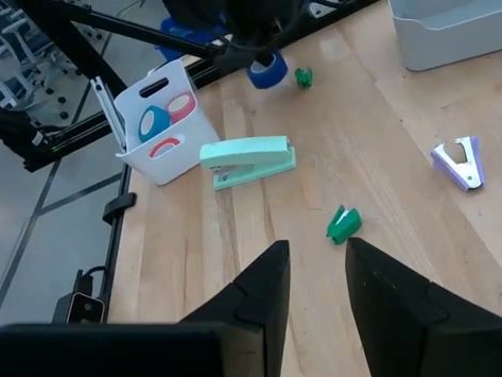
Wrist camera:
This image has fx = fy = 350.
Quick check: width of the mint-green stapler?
0.056 meters

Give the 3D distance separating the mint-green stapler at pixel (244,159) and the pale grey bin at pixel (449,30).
0.289 meters

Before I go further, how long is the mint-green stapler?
0.109 meters

